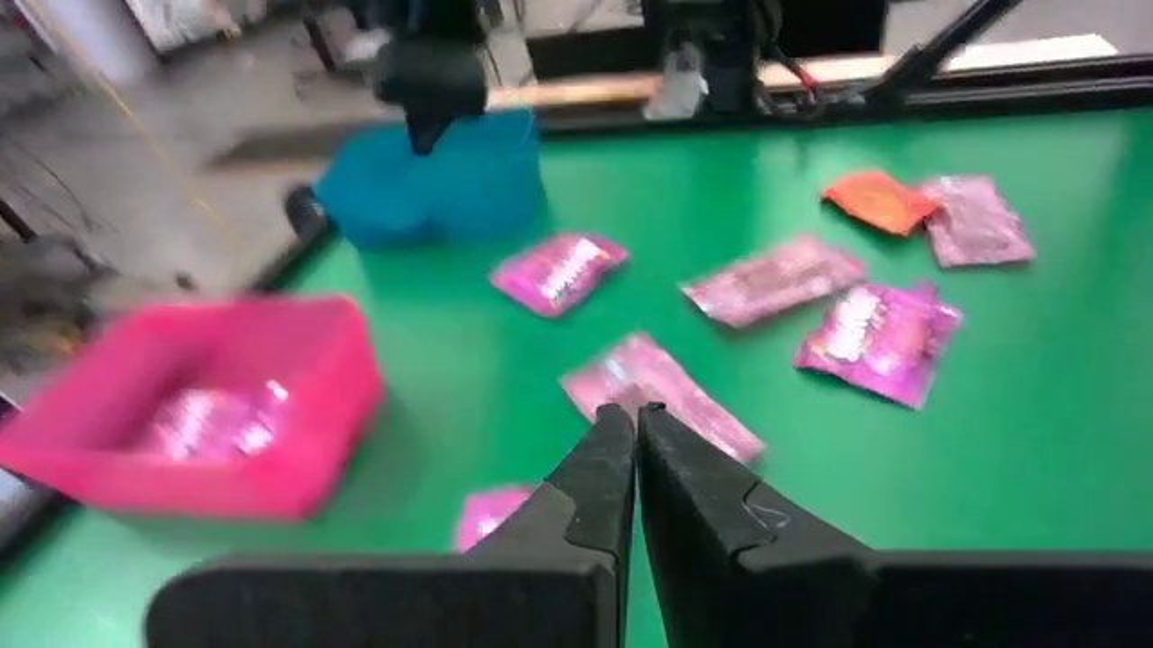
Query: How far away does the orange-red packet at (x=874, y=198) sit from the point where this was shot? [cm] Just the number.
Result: 42.9
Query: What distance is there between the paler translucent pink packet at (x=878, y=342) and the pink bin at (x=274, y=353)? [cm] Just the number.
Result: 38.5
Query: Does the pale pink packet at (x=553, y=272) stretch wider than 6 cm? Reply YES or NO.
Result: YES.
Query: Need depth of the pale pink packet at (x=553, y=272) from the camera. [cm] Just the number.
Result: 43.6
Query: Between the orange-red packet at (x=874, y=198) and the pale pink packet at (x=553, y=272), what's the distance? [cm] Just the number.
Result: 24.4
